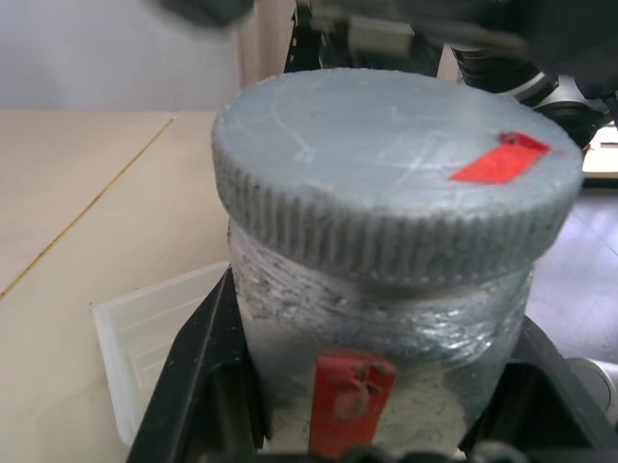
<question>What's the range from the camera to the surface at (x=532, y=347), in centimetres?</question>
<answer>It's 6.3 cm away.</answer>
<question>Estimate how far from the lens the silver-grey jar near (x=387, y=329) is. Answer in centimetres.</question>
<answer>It's about 5.3 cm away.</answer>
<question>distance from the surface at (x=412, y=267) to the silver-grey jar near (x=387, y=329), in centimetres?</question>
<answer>Close to 1.0 cm.</answer>
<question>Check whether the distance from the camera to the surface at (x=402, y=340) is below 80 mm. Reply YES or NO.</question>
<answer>YES</answer>
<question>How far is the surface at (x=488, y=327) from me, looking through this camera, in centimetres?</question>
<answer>Roughly 5.4 cm.</answer>
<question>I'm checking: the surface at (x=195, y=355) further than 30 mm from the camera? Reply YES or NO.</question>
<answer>YES</answer>
